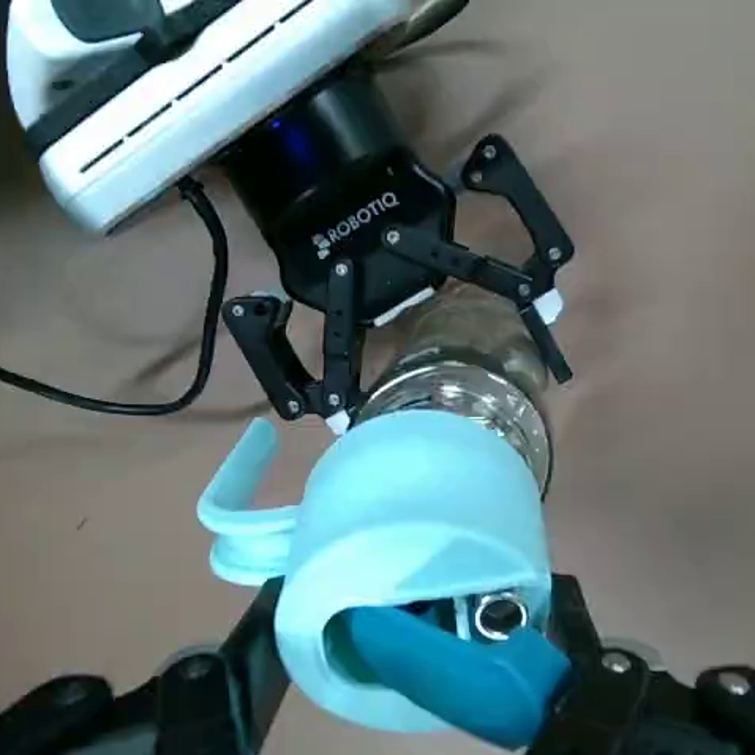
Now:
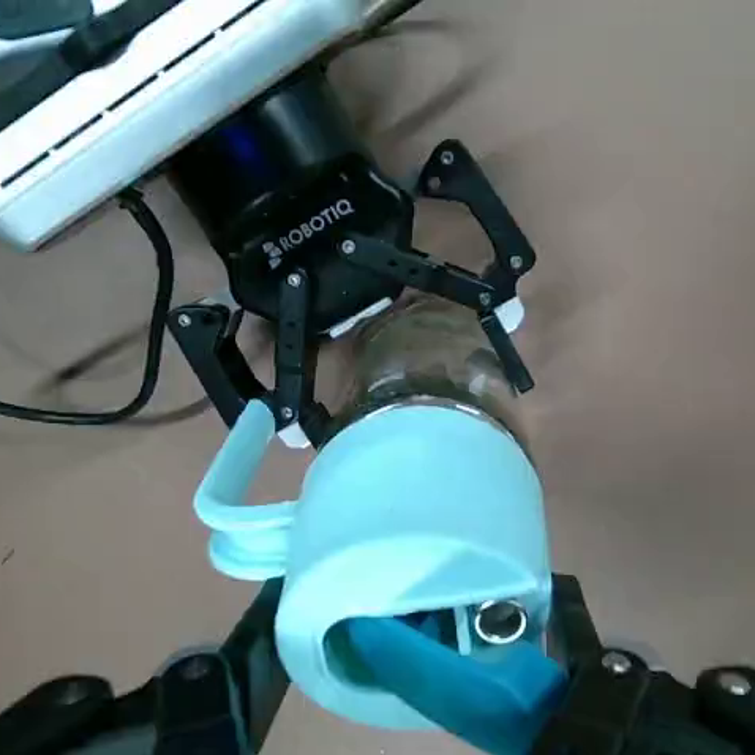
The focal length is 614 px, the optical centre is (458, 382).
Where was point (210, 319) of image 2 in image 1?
[262, 310]
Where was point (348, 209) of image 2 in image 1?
[393, 201]
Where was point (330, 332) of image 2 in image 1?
[375, 321]
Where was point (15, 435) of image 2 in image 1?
[77, 424]
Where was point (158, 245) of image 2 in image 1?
[215, 233]
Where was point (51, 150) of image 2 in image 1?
[125, 138]
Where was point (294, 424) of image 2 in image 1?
[341, 411]
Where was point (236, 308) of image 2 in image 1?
[286, 299]
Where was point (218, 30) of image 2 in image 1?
[278, 22]
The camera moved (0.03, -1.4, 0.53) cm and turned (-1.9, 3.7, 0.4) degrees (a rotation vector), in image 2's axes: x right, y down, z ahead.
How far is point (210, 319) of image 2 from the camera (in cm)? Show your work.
Same point in image 1: (262, 310)
Lens distortion: small
Without the rotation = (262, 310) rotated by (1.9, -3.7, -0.4) degrees = (216, 289)
Shift in y = 289 - 319 = -30 px
Pixels from centre = 289 - 382 = -93 px
Depth = (focal length * move down - pixels from centre * move ahead) / shift = (614 * (-1.4) - (-93) * 0.53) / (-30) = (-859.6 - (-49.29)) / (-30) = -810.31 / (-30) = 27.0 cm
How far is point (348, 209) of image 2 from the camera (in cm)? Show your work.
Same point in image 1: (393, 201)
Lens distortion: small
Without the rotation = (393, 201) rotated by (1.9, -3.7, -0.4) degrees = (350, 177)
Shift in y = 177 - 209 = -32 px
Pixels from centre = 177 - 382 = -205 px
Depth = (focal length * move down - pixels from centre * move ahead) / shift = (614 * (-1.4) - (-205) * 0.53) / (-32) = (-859.6 - (-108.65)) / (-32) = -750.95 / (-32) = 23.5 cm
